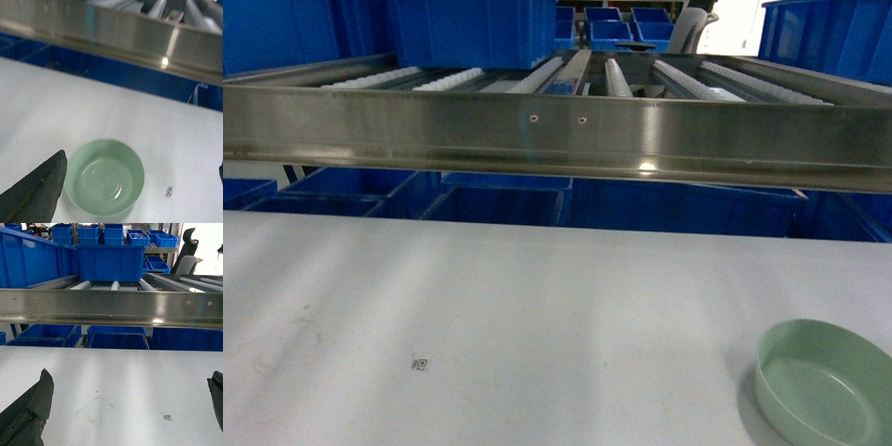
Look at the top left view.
**Question:** What's the along-axis gap between the gripper tips and the bowl at pixel <104, 177>? Reply in plain English.
**Answer:** 14.3 cm from the fingertips.

**Question:** What left-right and up-down translation of the end effector aligns it with the bowl at pixel <104, 177>, leaving depth alone? Reply in plain English.
**Answer:** Translate 5.1 cm left and 17.9 cm down.

